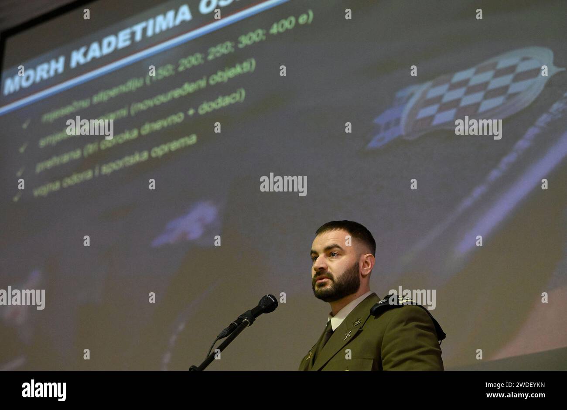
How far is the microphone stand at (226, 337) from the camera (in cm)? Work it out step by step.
Edge pixels: (250, 311), (194, 371)
True span parallel to the image plane ≈ 28.4 cm
Span in the image = √((250 - 194)² + (371 - 311)²) = 82 px
Focal length ≈ 610 px
Depth = focal length · true span / span in the image = 610 · 28.4 / 82 = 211.3 cm
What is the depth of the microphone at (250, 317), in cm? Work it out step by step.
Edge pixels: (217, 339), (275, 296)
True span parallel to the image plane ≈ 25.4 cm
Span in the image = √((275 - 217)² + (339 - 296)²) = 72 px
Depth = focal length · true span / span in the image = 610 · 25.4 / 72 = 215.2 cm
